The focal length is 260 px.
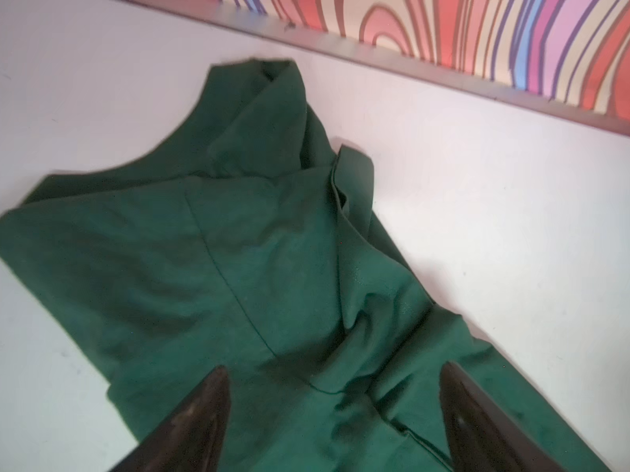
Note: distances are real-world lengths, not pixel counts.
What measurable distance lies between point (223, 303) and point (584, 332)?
13.55 inches

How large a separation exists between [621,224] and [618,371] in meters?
0.146

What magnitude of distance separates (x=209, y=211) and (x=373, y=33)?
8.73 inches

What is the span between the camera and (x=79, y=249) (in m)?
0.176

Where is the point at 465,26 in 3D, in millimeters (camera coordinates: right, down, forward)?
(140, -182, 235)

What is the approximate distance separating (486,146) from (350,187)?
0.156 metres

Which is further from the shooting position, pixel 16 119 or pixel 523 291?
pixel 523 291

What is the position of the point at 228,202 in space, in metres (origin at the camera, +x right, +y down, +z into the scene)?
(-0.065, -0.024, 0.203)

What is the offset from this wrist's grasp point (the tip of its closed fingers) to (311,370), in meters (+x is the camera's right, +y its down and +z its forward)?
(-0.007, 0.047, 0.111)

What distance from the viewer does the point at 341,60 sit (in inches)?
9.45

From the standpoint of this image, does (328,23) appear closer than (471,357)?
No

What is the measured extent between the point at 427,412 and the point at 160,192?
0.857 feet

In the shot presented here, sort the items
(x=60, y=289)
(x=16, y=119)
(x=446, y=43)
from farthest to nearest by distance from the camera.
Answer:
(x=446, y=43), (x=16, y=119), (x=60, y=289)

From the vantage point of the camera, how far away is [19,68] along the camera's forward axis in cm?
20.0

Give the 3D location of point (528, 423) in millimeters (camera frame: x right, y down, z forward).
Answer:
(189, 155, 225)

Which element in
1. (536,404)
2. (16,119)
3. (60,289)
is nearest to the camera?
(60,289)

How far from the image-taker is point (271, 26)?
0.807 feet

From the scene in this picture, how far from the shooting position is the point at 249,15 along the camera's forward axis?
0.801ft

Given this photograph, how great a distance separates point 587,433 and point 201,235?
0.388 metres

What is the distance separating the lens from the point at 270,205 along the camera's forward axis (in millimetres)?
210

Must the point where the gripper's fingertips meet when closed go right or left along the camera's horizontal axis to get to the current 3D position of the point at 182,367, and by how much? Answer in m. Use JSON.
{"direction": "left", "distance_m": 0.094}

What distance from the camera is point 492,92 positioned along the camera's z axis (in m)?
0.278

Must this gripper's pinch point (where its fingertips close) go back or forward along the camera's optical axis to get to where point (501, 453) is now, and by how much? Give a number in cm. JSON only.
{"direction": "back", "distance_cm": 3.5}

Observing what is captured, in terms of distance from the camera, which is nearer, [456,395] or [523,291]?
[456,395]

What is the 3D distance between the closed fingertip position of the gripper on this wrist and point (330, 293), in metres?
0.117

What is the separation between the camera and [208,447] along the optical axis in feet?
0.270

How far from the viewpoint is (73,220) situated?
0.178 m
